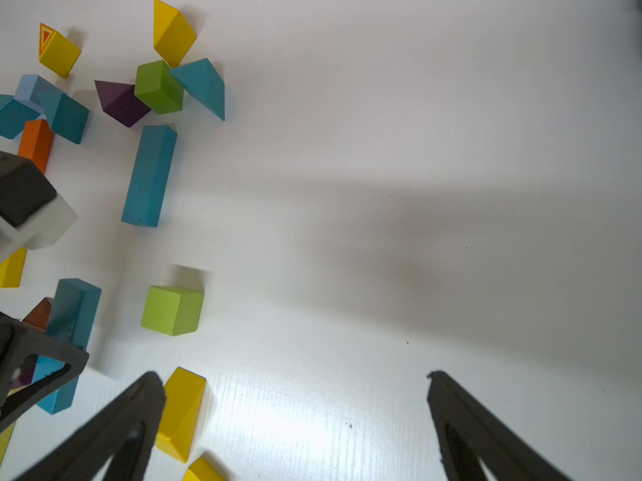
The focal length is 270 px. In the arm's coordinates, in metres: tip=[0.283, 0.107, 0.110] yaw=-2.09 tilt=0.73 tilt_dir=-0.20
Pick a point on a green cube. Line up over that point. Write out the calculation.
Green cube: pixel (173, 304)
Going straight down, the gripper lands at: (327, 348)
Gap right in the image ~ -0.110 m
Gap up in the image ~ 0.027 m
Image right, in the arm's axes = (cos(yaw), sin(yaw)) = (cos(-2.09), sin(-2.09)) = (-0.496, -0.868)
Image up, in the arm's axes = (-sin(yaw), cos(yaw)) = (0.868, -0.496)
Move = gap right * image right + gap up * image up = -0.110 * (-0.496, -0.868) + 0.027 * (0.868, -0.496) = (0.078, 0.082) m
New position = tip + move = (0.283, 0.107) + (0.078, 0.082) = (0.361, 0.189) m
Length of the move = sqrt(0.078**2 + 0.082**2) = 0.113 m
Lined up before moving (within 0.02 m)? 0.113 >= 0.02, so no
